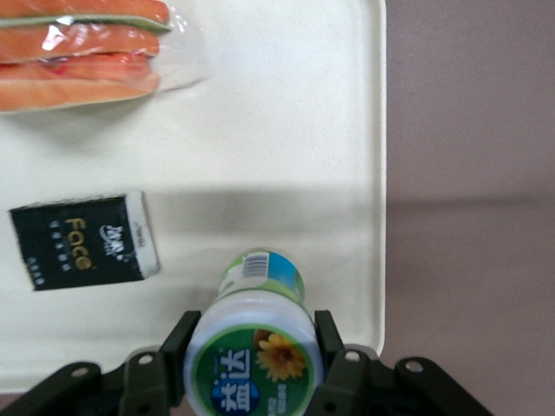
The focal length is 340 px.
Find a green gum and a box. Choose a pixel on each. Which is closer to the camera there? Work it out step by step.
Green gum: pixel (256, 333), depth ≈ 12.3 cm
Box: pixel (83, 240), depth ≈ 19.5 cm
Comparison: 12.3 < 19.5
Closer to the camera: green gum
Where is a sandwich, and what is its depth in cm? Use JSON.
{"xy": [82, 52], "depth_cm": 15.0}
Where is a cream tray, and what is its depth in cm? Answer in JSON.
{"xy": [286, 130], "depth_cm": 20.7}
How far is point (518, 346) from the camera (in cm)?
23.7
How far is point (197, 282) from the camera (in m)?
0.231
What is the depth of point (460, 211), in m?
0.217
